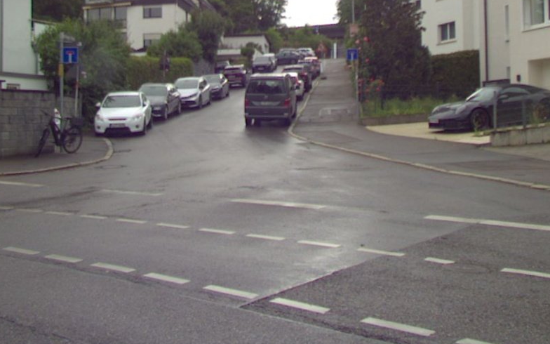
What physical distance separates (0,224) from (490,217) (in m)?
12.7

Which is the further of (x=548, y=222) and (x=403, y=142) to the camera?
(x=403, y=142)

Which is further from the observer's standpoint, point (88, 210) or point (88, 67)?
point (88, 67)

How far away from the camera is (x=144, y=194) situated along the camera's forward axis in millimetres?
11724

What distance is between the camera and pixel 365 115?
90.9 ft

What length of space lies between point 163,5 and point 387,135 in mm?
48326

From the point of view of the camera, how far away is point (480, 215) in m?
8.82

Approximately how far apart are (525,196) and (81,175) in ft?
30.5

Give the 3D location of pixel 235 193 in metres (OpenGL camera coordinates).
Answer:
(-0.65, -0.33, -11.39)

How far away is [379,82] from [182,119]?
8.80 metres

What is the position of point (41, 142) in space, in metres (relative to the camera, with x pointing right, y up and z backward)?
(-6.13, 0.73, -18.06)

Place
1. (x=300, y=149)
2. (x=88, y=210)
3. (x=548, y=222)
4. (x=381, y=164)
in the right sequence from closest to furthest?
(x=548, y=222) < (x=88, y=210) < (x=381, y=164) < (x=300, y=149)

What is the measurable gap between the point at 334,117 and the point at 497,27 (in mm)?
8837

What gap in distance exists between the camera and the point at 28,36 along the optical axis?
2995cm

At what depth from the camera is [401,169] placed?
48.5 feet

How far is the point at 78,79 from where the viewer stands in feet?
79.2

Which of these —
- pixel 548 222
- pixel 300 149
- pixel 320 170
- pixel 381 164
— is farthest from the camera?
pixel 300 149

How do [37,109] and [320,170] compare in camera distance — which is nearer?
[320,170]

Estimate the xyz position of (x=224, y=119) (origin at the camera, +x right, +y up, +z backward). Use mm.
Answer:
(-2300, 2276, -31161)

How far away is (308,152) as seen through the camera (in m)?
19.1

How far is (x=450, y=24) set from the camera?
149 feet

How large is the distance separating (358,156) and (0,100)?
9036 millimetres

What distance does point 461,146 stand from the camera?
1858cm
